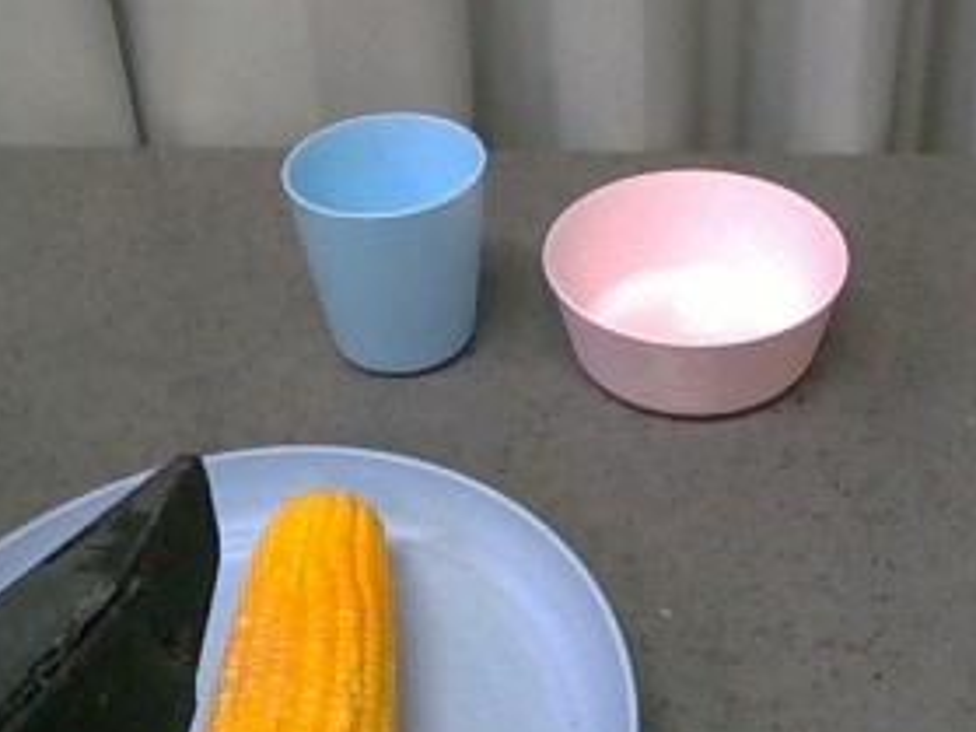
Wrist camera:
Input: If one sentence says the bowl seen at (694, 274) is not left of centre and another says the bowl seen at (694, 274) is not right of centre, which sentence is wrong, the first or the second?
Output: the second
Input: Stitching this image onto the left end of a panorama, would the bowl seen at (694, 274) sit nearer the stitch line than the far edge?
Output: yes
